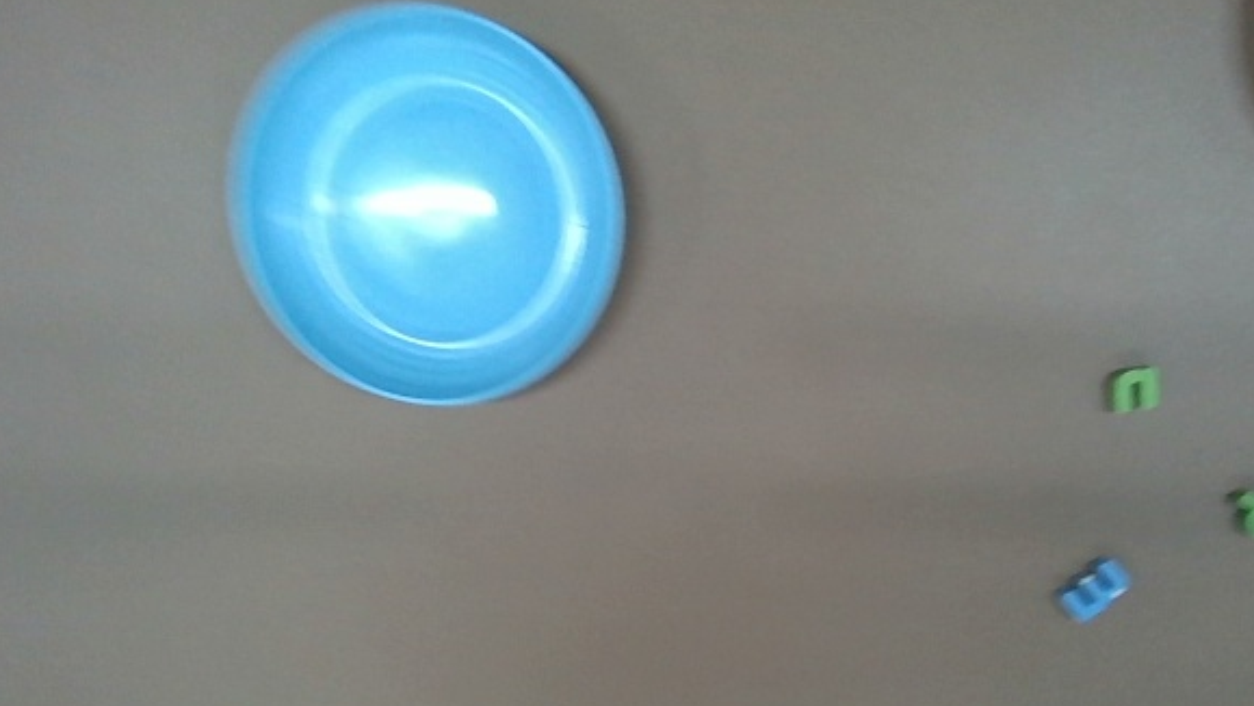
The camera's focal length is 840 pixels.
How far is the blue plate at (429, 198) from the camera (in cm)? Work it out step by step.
True size ~ 19.8 cm
Edge pixels: (426, 5), (426, 401)
Size in pixels = 401 - 5 = 396 px
Depth = focal length * true size / size in pixels = 840 * 19.8 / 396 = 42.0 cm
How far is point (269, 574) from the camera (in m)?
0.507
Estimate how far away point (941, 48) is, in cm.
43.7
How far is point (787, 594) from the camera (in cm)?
51.2
